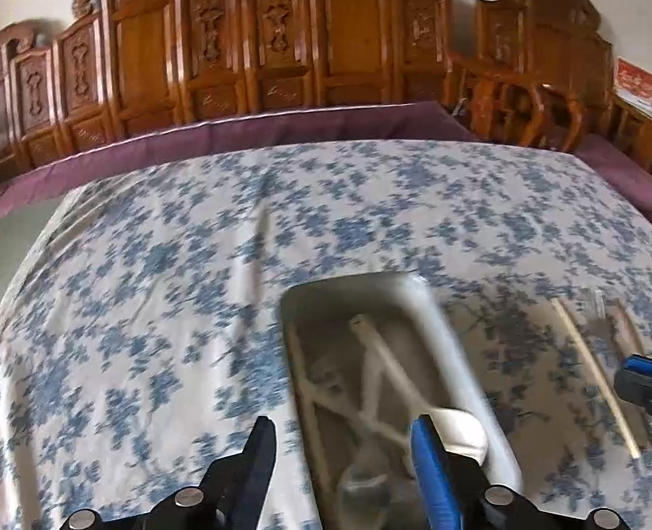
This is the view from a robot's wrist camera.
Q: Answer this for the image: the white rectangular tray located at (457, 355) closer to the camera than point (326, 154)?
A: Yep
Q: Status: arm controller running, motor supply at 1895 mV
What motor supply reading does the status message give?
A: The motor supply reading is 1895 mV.
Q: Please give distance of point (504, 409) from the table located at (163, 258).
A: 0.388 metres
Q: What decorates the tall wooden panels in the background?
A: They have carved ornamental designs on them.
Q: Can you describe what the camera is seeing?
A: A rectangular tray holding several utensils, including a white spoon or ladle, sits on a cloth with a blue floral print. A fork and some thin sticks lie to the right of the tray, and black gripper parts with a blue strip show at the bottom. Behind are carved wooden seats with purple cushions.
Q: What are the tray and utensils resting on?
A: They are resting on a table covered with a patterned cloth.
